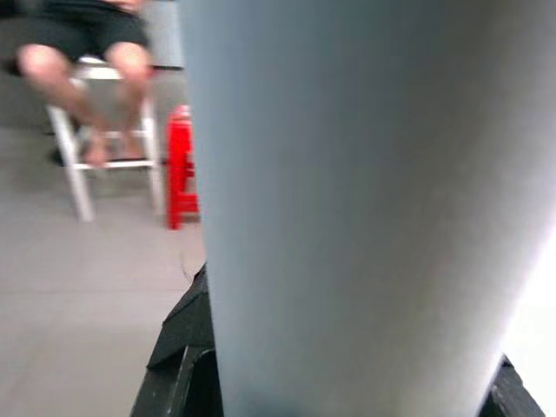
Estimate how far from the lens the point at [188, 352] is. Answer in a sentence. The point at [188, 352] lies at roughly 6.2 centimeters from the camera.
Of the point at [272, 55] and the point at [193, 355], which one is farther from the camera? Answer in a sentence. Of the point at [193, 355] and the point at [272, 55], the more distant from the viewpoint is the point at [193, 355].
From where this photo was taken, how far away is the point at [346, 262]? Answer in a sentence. The camera sees the point at [346, 262] at a depth of 4.8 centimeters.
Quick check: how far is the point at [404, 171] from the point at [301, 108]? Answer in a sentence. The real-world distance between the point at [404, 171] and the point at [301, 108] is approximately 1.5 centimeters.
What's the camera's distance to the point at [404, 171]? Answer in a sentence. The distance from the camera to the point at [404, 171] comes out to 4.3 centimeters.
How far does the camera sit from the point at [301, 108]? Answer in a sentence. The z-distance from the camera to the point at [301, 108] is 4.2 centimeters.
